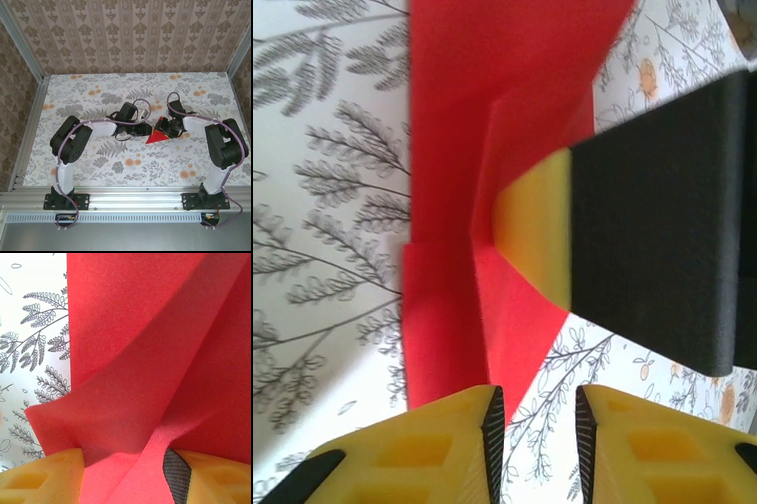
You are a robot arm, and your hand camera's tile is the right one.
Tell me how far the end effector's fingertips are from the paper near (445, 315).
4.4 cm away.
